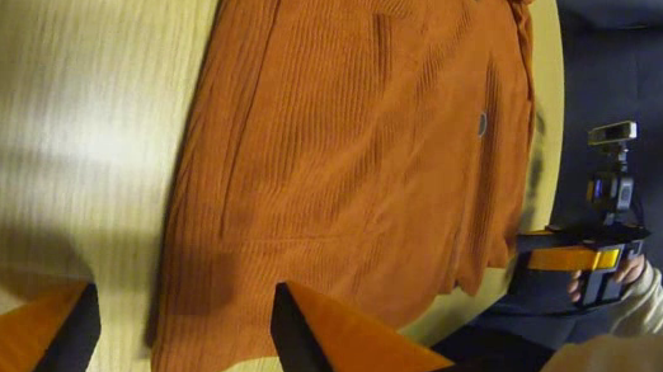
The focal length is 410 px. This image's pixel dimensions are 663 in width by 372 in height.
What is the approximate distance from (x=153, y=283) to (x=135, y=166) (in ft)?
0.193

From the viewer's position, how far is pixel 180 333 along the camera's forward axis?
16.2cm

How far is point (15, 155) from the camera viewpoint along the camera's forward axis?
3.92 inches

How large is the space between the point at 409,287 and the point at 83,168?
0.929 ft

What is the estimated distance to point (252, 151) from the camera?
159 millimetres

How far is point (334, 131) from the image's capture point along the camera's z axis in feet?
0.627

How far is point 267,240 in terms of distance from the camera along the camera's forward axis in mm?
180

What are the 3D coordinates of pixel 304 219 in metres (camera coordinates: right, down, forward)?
(-0.012, 0.018, 0.193)

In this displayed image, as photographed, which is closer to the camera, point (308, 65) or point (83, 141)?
point (83, 141)

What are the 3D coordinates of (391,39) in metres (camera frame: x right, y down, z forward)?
(0.040, -0.093, 0.222)

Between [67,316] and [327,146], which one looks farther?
[327,146]

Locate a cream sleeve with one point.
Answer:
[644, 305]

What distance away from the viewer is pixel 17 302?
0.111 m

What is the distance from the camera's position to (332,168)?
19.7 cm

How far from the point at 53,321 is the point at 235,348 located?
113 millimetres

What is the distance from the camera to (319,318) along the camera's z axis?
0.411ft

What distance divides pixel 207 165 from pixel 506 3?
0.440 meters

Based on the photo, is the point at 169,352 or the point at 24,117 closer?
the point at 24,117

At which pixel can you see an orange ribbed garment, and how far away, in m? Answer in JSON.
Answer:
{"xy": [366, 84], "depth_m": 0.205}
